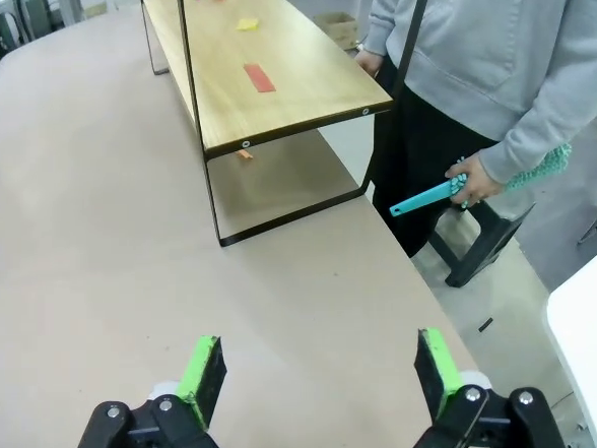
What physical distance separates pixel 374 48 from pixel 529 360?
1360 millimetres

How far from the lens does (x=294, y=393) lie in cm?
34.9

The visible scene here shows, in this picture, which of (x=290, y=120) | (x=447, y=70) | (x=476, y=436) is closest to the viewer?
(x=476, y=436)

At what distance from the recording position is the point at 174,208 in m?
0.460

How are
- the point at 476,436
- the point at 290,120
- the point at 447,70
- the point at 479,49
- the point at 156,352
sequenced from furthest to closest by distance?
the point at 447,70 > the point at 479,49 > the point at 156,352 > the point at 290,120 > the point at 476,436

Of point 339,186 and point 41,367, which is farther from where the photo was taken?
point 339,186

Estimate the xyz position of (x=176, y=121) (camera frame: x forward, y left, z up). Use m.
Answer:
(0.549, 0.195, 0.164)

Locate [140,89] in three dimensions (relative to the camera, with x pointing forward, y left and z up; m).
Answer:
(0.589, 0.284, 0.243)

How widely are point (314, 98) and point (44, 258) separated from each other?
395mm

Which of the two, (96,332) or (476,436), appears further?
(96,332)

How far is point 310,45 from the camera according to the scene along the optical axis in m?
0.410

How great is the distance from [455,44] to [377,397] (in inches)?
21.01

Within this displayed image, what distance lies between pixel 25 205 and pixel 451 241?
4.535 ft

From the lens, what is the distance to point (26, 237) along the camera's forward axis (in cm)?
41.7

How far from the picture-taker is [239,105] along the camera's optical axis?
33.6 centimetres

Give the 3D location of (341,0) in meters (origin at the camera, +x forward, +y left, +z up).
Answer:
(2.485, -0.338, 1.746)

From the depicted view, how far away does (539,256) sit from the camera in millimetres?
1545

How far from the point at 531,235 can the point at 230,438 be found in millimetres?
1814

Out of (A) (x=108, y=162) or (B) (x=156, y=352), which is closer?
(B) (x=156, y=352)

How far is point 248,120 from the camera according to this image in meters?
0.324

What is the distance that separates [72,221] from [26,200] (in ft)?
0.360

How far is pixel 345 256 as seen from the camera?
0.439 m

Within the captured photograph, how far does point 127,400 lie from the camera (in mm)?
326
